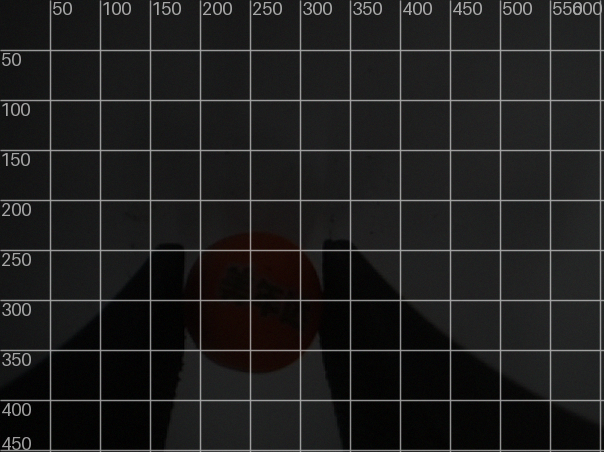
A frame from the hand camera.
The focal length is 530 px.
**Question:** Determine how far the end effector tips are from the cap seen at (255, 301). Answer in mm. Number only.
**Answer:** 17

